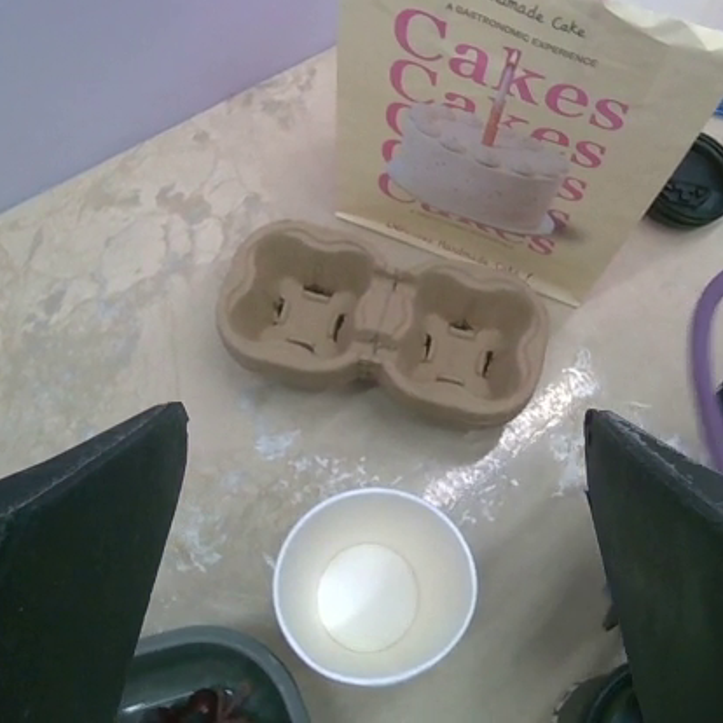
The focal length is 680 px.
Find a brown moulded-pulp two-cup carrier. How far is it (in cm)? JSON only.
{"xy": [316, 313], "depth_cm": 48.9}
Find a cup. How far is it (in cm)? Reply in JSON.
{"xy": [376, 582], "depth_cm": 39.0}
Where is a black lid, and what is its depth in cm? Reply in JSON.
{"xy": [701, 191], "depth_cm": 58.5}
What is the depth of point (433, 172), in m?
0.460
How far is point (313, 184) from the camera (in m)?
0.572
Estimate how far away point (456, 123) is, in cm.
41.1
